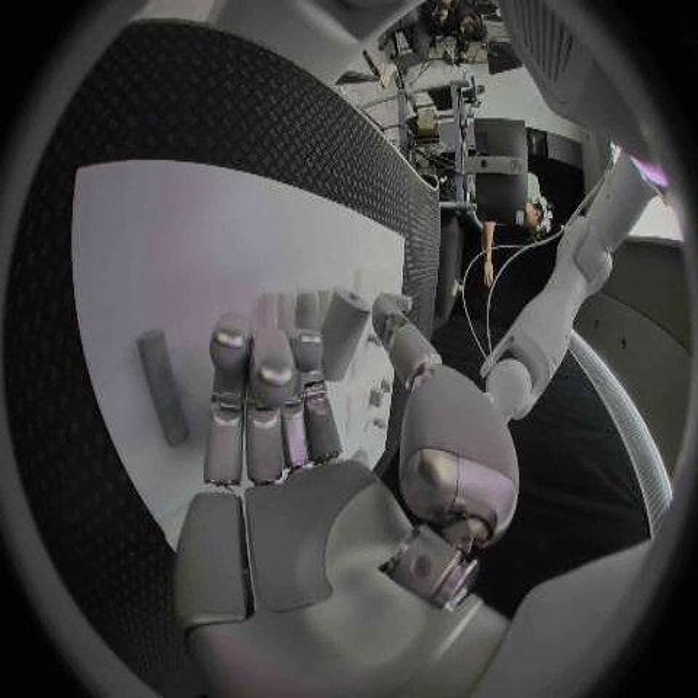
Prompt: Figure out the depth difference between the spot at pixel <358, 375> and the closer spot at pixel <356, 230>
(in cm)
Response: 4.5

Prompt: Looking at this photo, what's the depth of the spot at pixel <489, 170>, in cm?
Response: 71.6

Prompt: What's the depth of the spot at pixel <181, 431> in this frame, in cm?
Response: 9.0

